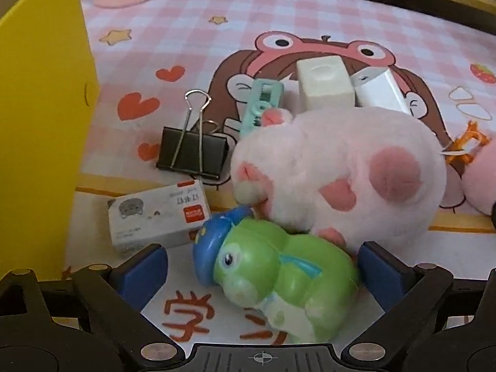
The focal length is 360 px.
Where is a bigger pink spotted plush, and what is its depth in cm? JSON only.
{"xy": [339, 172], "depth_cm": 14.5}
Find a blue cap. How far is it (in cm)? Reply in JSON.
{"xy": [209, 247], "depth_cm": 14.4}
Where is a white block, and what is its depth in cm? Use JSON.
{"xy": [322, 86], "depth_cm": 20.2}
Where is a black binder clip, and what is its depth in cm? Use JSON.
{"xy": [194, 153], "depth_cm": 21.1}
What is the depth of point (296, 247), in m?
0.141
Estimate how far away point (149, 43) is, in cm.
32.1
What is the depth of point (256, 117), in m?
0.231
